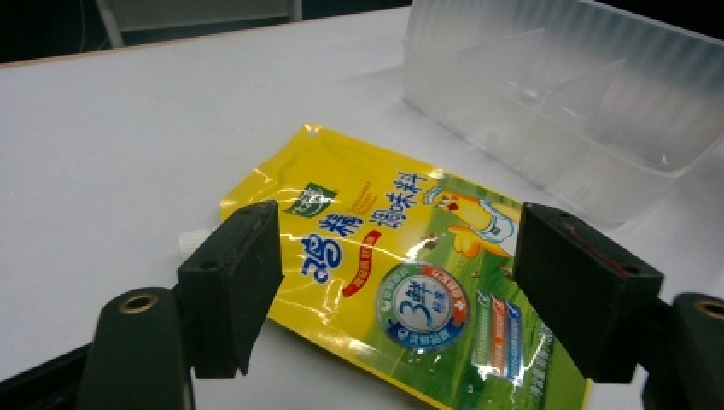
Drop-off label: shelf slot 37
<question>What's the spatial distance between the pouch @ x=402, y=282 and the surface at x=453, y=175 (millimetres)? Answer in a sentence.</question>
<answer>They're about 100 mm apart.</answer>
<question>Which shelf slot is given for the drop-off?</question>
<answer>The drop-off is shelf slot 37.</answer>
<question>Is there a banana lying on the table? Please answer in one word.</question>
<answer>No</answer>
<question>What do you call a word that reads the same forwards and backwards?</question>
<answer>A word that reads the same in both directions is called a palindrome.</answer>
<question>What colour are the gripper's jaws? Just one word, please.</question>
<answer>Black</answer>
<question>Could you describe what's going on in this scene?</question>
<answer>A shiny, colourful food packet with Chinese writing and a cartoon chicken lies on a pale tabletop, between the two dark jaws of a gripper. Behind it on the right sits a see-through plastic container with dividers inside.</answer>
